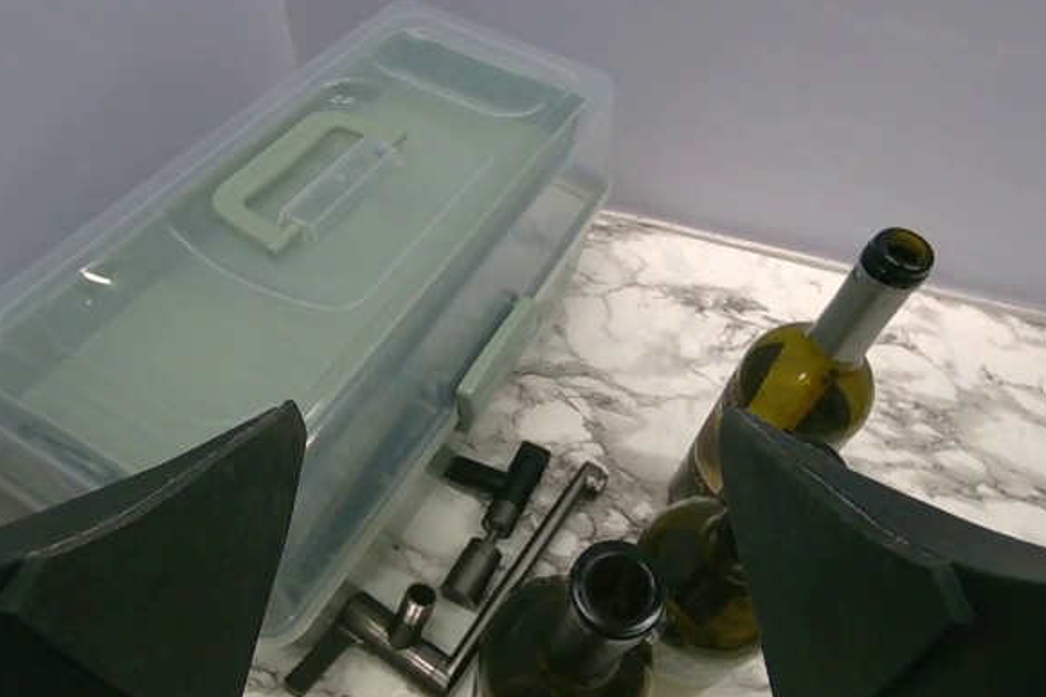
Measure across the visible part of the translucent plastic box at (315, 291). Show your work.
Real size: about 22.6 cm
Edge pixels: (159, 175), (475, 411)
Size in the image = sqrt((475 - 159)^2 + (411 - 175)^2) = 394 px
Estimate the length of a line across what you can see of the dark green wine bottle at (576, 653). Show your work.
Real size: about 6.9 cm
Edge pixels: (483, 640), (650, 665)
Size in the image = sqrt((650 - 483)^2 + (665 - 640)^2) = 169 px
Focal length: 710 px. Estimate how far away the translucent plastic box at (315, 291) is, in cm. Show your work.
Depth = focal length * real size / size in the image = 710 * 22.6 / 394 = 40.7 cm
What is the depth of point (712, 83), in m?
0.607
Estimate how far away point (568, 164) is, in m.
0.484
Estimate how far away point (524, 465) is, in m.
0.523
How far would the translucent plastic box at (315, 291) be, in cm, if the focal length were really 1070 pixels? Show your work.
Depth = focal length * real size / size in the image = 1070 * 22.6 / 394 = 61.4 cm
